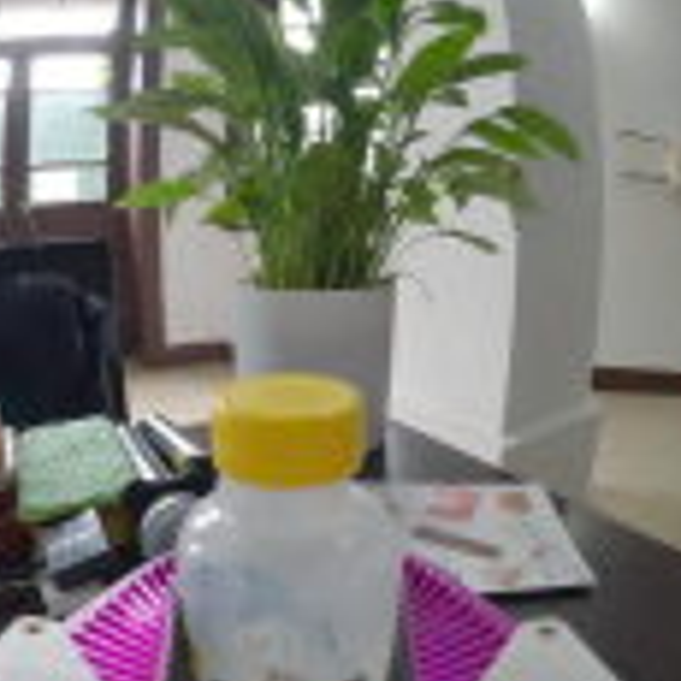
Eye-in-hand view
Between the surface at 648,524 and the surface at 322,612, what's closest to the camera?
The surface at 322,612
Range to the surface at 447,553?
322 mm
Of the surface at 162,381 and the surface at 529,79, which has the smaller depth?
The surface at 529,79
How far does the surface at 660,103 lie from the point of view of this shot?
2461 mm
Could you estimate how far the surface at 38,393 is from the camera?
700 mm
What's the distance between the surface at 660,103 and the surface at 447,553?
3288 mm
